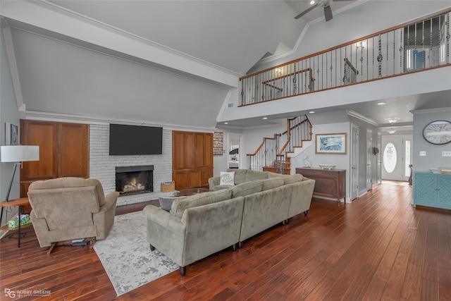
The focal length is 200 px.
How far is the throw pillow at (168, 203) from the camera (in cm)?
295.7
